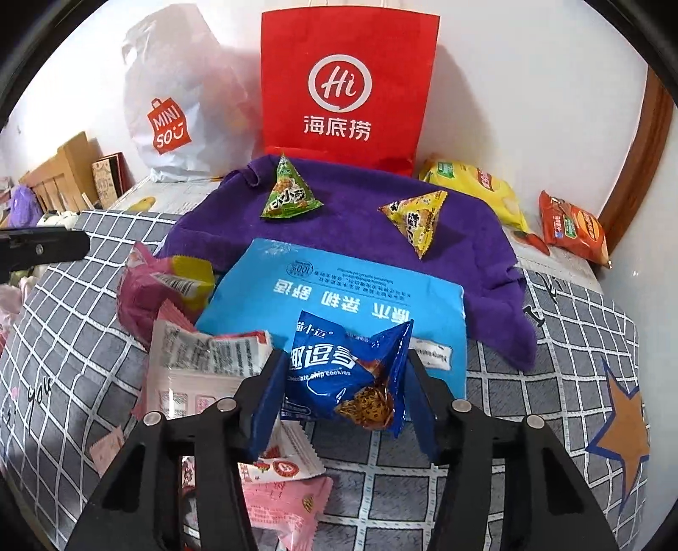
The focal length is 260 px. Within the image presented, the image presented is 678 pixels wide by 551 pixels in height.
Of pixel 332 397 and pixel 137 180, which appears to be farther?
pixel 137 180

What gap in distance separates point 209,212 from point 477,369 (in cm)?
29.8

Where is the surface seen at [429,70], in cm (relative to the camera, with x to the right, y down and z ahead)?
(9.9, -25.2, 21.2)

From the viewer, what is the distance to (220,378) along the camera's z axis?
0.349 ft

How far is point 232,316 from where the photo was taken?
0.134 metres

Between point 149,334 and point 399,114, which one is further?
point 399,114

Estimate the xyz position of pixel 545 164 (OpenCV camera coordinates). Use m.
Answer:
(0.370, -0.228, 0.334)

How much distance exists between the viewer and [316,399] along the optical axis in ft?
0.324

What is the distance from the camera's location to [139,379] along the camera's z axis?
14.7 centimetres

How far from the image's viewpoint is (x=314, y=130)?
0.313 m

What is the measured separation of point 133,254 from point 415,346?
0.676ft

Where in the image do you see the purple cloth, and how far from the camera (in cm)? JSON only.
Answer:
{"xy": [339, 237], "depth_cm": 26.9}

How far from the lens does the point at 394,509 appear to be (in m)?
0.114

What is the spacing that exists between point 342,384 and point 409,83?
322mm

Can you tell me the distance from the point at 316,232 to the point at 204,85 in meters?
0.278

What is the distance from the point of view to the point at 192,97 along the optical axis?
24.4 centimetres

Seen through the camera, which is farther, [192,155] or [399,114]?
[192,155]

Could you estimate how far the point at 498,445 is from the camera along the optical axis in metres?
0.058
